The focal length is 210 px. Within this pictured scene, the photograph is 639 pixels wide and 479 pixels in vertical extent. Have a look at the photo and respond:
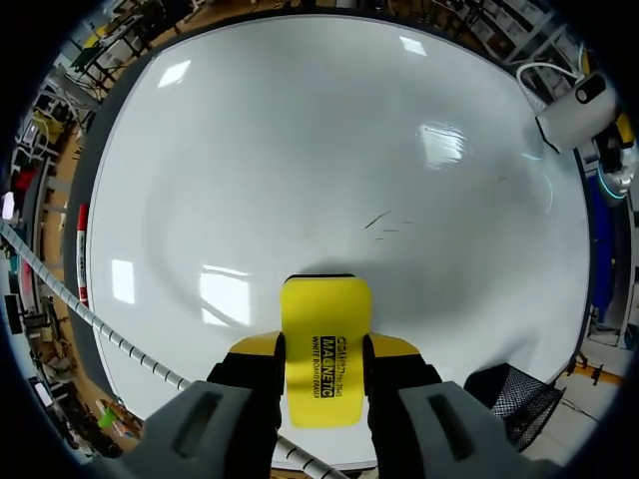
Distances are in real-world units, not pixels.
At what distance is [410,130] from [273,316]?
7.43 inches

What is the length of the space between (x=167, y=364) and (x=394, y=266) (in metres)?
0.225

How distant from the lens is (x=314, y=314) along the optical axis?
100 mm

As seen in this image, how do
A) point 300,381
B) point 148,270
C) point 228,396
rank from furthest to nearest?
point 148,270
point 300,381
point 228,396

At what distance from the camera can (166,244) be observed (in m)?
0.141

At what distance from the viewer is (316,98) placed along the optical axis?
0.153m

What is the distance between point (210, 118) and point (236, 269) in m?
0.143

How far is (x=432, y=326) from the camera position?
144 mm

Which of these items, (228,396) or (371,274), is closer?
(228,396)

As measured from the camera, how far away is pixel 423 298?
145 mm

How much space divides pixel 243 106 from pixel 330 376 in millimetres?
218

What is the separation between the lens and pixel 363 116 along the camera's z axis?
15.3 cm

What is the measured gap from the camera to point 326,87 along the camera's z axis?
0.505 ft

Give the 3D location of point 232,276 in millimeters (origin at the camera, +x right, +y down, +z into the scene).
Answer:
(-67, 24, 142)

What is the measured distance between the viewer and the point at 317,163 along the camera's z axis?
149 mm

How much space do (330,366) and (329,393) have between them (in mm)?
18

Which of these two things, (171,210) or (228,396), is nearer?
(228,396)

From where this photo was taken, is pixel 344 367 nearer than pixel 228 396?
No

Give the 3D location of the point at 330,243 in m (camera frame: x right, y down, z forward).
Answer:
(0.004, 0.000, 0.146)

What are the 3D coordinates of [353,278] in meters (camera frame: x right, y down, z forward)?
(0.015, 0.017, 0.104)

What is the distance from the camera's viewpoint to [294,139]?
5.90 inches

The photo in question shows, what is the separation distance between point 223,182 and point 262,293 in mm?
91

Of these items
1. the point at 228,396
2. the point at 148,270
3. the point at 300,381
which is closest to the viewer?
the point at 228,396
